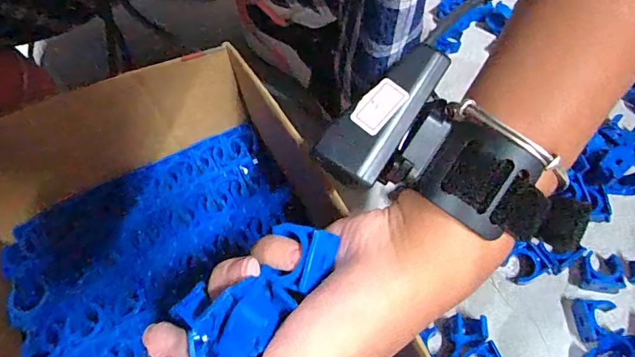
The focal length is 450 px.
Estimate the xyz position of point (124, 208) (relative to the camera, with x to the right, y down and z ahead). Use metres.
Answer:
(-0.141, 0.021, 0.355)

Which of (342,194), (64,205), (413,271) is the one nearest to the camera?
(413,271)

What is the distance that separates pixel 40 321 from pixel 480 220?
11.57 inches

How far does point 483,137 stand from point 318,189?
0.188 meters

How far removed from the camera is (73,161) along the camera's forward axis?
34.1cm

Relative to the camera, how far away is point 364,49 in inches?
8.24

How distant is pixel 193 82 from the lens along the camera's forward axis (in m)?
0.322

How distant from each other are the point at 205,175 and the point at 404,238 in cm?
22.0

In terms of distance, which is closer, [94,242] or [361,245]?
[361,245]

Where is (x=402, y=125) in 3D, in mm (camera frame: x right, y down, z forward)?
(37, -23, 189)

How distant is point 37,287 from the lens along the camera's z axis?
33.1 cm

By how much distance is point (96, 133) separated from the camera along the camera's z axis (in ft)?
1.094

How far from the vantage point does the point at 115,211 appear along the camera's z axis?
13.97 inches

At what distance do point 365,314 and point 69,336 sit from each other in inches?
9.11

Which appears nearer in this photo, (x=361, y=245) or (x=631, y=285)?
(x=361, y=245)

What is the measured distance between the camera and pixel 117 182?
369 mm

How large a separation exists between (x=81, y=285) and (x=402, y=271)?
246 mm

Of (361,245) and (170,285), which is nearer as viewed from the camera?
(361,245)

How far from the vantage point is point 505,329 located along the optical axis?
31.7 centimetres

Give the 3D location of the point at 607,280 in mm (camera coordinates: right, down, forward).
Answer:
(211, 74, 312)

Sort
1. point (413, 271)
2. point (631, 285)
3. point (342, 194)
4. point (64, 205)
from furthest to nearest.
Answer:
point (64, 205)
point (631, 285)
point (342, 194)
point (413, 271)

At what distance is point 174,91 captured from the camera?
1.068 ft

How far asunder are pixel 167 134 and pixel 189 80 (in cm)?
5.6
